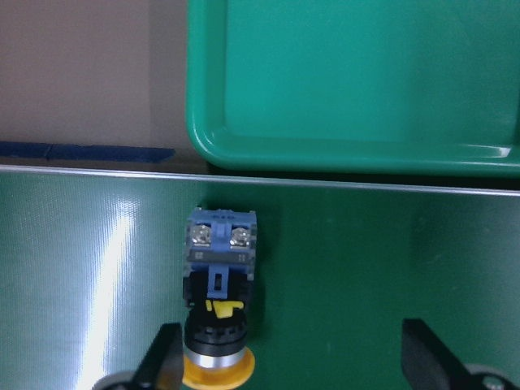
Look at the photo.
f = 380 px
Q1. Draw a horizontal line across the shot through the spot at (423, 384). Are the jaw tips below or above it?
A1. above

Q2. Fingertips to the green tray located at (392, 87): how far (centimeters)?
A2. about 17.3 cm

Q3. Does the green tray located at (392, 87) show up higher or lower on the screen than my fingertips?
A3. higher

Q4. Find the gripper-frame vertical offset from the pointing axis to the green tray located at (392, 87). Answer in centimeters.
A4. 11.8 cm up

